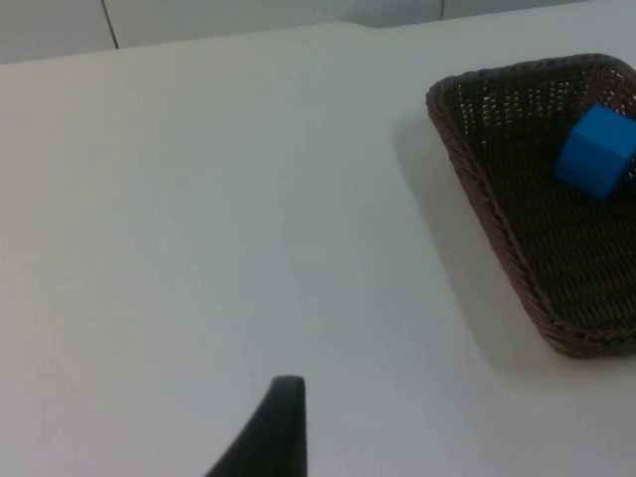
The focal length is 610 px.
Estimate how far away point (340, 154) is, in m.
0.59
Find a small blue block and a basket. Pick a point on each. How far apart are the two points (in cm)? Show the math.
Small blue block: at (599, 148), depth ≈ 49.3 cm
Basket: at (563, 243), depth ≈ 49.6 cm
Difference across the image ≈ 8.1 cm
Depth difference = 49.6 - 49.3 = 0.3 cm
Straight-line distance = √(difference across the image² + depth difference²) = √(8.1² + 0.3²) = 8.1 cm
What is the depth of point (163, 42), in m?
0.72
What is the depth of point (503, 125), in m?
0.58
